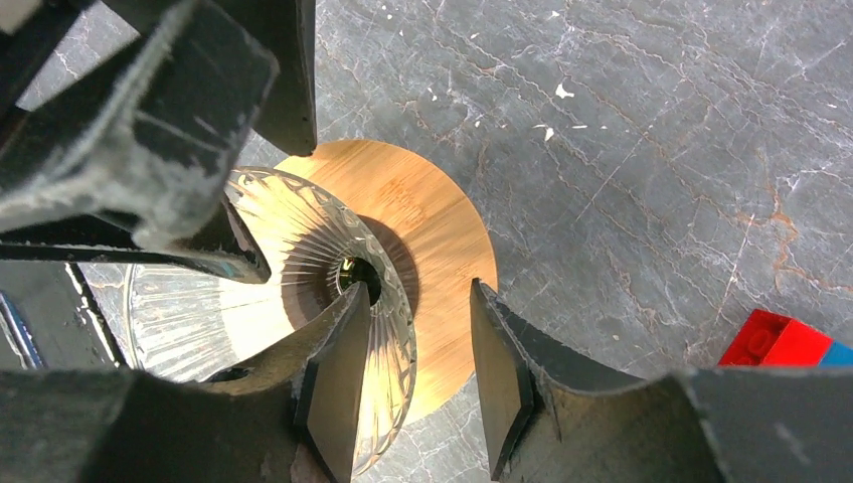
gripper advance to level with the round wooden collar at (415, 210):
36 mm
